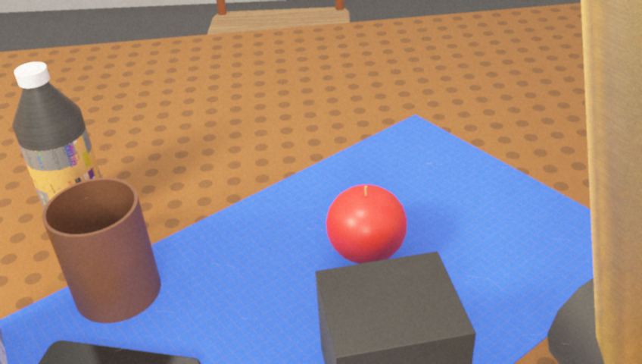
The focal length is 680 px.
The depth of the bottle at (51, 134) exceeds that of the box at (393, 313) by 17.3 centimeters.
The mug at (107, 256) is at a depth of 59.1 centimeters.
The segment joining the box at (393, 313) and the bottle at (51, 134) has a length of 39.3 centimeters.
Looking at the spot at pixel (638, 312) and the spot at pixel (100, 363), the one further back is the spot at pixel (100, 363).
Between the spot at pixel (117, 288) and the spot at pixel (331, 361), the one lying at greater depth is the spot at pixel (117, 288).
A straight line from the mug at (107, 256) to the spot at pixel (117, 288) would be 3.9 centimeters long.
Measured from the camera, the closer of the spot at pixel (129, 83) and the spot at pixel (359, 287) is the spot at pixel (359, 287).
